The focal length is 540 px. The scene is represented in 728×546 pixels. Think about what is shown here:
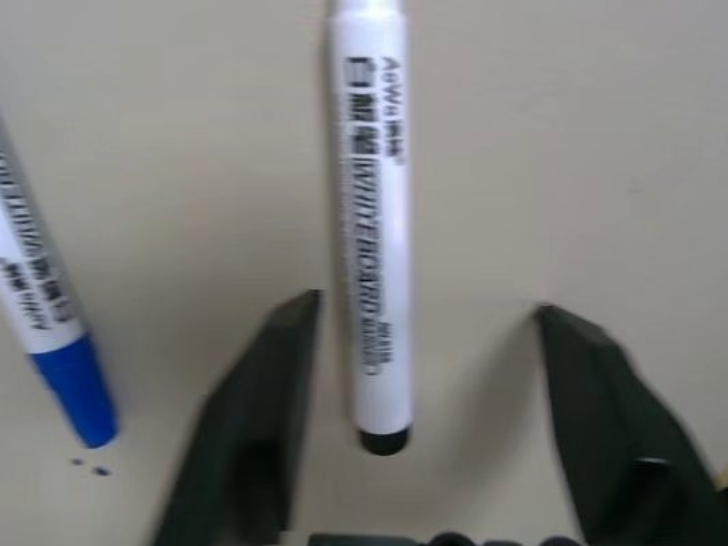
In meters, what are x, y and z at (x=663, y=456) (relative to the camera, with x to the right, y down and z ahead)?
(0.045, 0.028, 0.078)

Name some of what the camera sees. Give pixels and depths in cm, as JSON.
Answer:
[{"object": "black-tipped pen", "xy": [373, 231], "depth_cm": 11.9}]

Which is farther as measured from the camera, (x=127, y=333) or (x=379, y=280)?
(x=127, y=333)

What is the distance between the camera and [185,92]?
12.0cm

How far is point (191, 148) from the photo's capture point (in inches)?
4.93

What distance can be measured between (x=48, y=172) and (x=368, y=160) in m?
0.079

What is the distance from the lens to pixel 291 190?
0.126m

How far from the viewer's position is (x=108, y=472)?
17.1 centimetres

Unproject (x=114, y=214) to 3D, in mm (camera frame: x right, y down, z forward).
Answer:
(-62, -14, 134)

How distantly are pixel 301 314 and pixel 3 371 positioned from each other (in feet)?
0.347

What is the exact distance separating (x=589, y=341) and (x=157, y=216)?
10.3cm

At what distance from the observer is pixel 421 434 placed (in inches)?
5.94

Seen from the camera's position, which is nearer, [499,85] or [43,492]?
[499,85]

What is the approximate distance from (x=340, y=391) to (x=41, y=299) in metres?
0.082

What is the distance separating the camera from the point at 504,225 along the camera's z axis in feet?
0.406

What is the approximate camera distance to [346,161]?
0.376 ft

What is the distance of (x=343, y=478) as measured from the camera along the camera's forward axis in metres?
0.161

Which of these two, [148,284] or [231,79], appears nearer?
[231,79]
